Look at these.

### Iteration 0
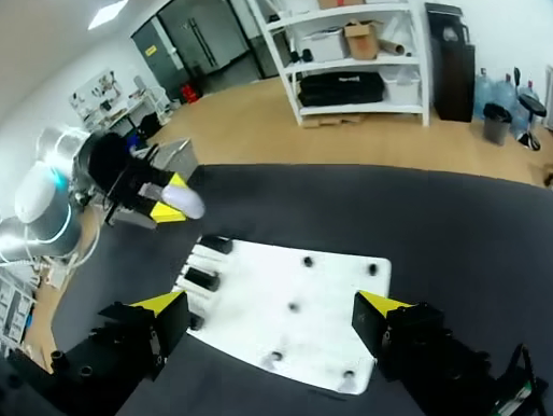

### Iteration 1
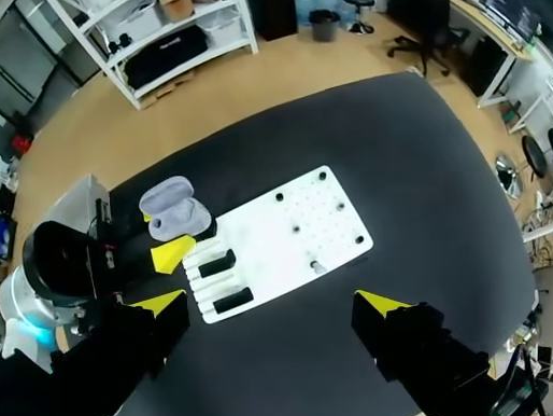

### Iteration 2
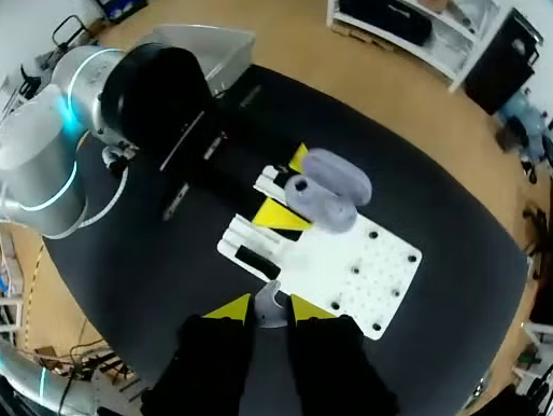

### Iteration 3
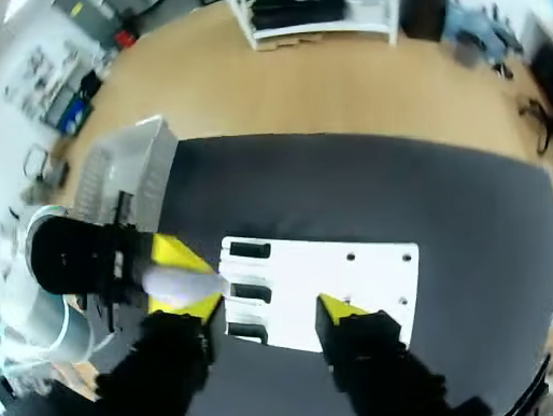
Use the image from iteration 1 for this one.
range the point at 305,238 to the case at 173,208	22.4cm
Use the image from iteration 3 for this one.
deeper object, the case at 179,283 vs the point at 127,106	the point at 127,106
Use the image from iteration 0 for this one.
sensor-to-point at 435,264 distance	21.9cm
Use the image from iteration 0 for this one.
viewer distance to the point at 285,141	192.2cm
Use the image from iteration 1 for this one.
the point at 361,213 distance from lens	35.5cm
